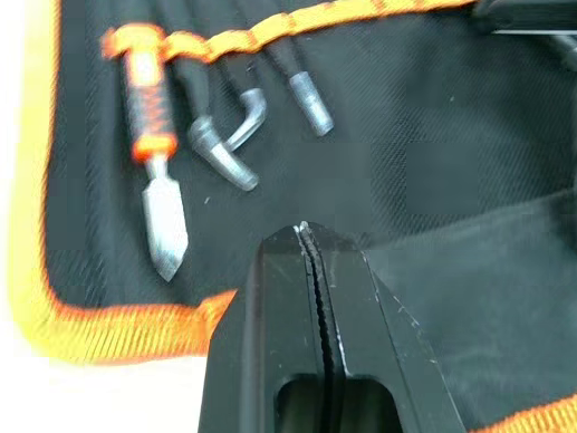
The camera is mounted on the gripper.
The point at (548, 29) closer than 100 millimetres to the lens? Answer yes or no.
no
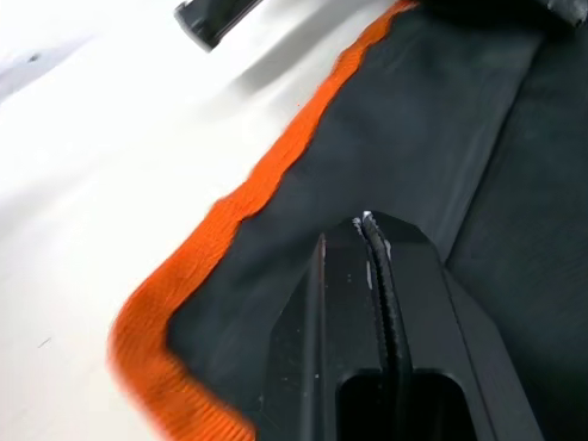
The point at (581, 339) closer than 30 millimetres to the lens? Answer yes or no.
no
